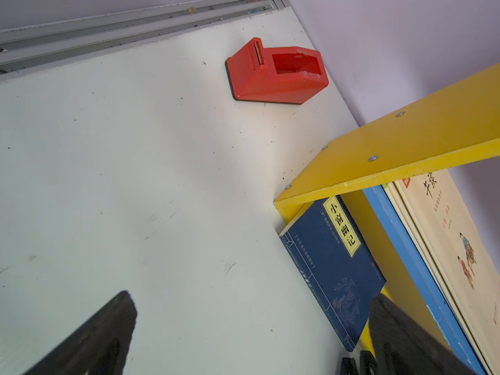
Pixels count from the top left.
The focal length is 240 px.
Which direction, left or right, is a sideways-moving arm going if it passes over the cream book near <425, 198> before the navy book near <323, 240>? Left.
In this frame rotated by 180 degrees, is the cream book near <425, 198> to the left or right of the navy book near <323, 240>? Left.
